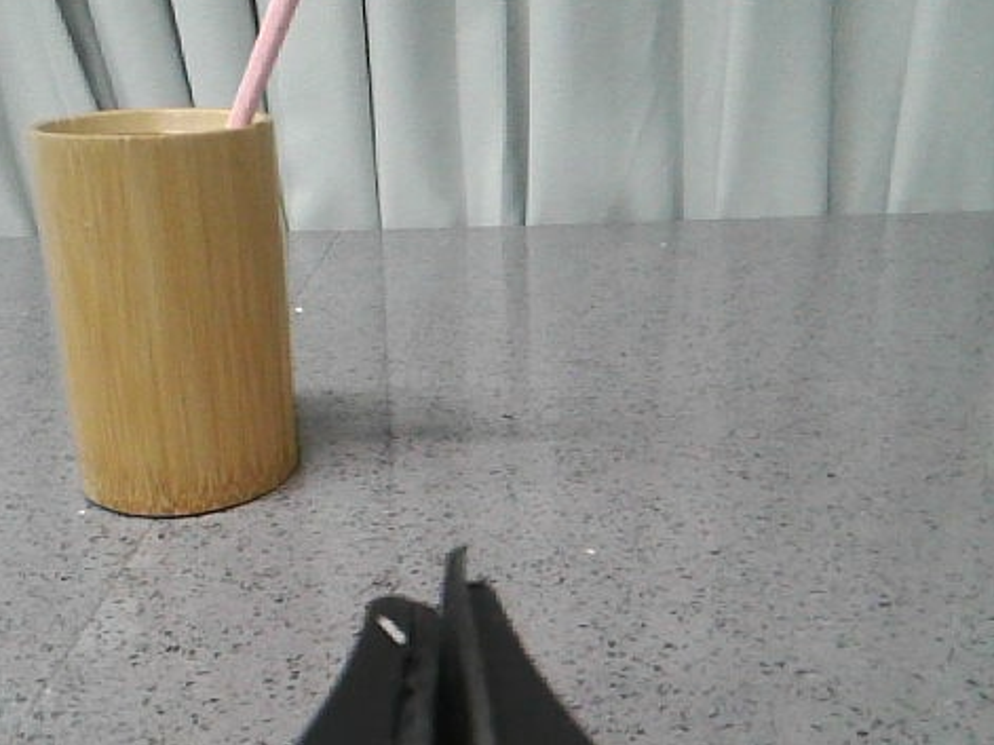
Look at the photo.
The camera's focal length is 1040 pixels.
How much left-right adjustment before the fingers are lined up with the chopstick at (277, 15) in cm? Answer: left: 4.7
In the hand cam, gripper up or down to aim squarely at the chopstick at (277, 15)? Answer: up
